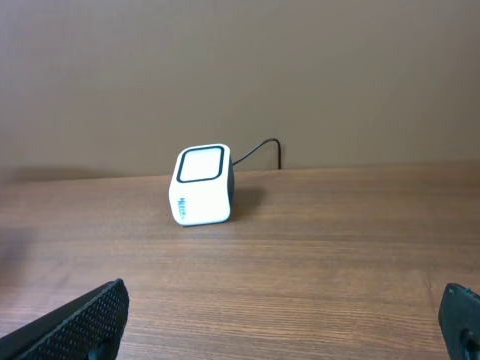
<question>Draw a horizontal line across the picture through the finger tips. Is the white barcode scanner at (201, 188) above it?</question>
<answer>Yes.</answer>
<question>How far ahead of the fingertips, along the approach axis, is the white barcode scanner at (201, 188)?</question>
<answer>Estimated 358 millimeters.</answer>
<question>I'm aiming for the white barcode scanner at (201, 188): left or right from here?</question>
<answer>I'd say left.</answer>
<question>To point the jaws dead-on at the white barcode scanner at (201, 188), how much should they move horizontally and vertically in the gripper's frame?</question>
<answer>You'd move 124 millimeters to the left and 140 millimeters down.</answer>
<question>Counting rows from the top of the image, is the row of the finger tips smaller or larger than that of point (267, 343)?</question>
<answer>The row number is smaller for the finger tips.</answer>
